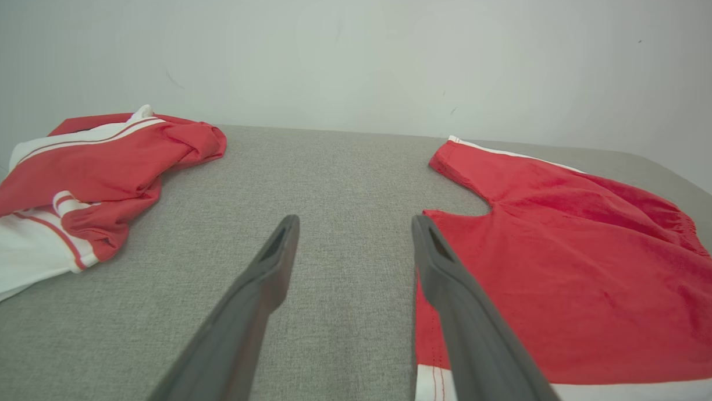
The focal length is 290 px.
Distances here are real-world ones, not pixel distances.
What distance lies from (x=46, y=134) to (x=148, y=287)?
636 millimetres

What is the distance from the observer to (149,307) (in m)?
0.183

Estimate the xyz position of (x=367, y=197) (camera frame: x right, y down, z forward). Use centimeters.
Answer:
(1.1, -0.3, 29.0)

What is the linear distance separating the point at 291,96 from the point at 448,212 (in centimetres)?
41.4

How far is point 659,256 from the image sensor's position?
0.253 m

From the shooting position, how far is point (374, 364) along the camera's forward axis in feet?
0.580

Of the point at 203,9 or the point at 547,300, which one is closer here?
the point at 547,300

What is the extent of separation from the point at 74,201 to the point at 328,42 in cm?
45.9

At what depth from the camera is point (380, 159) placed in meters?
0.364

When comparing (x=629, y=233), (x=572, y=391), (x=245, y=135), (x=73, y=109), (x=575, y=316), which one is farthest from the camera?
(x=73, y=109)

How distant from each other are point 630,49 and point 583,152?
0.303 m

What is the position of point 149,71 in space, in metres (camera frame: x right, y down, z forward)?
(-0.383, -0.238, 0.502)

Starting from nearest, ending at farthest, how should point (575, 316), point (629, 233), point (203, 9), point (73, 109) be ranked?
1. point (575, 316)
2. point (629, 233)
3. point (203, 9)
4. point (73, 109)

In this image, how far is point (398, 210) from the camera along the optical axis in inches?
11.04

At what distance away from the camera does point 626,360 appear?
7.83 inches

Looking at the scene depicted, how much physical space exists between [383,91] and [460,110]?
0.180 meters

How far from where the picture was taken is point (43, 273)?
0.587ft

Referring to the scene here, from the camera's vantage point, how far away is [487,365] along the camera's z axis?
0.057 m

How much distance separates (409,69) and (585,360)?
1.710ft

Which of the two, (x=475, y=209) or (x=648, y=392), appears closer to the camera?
(x=648, y=392)

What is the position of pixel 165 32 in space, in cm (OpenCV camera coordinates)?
(-33.2, -29.2, 47.0)

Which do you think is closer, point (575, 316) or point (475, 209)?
point (575, 316)

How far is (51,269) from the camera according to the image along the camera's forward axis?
18.2cm
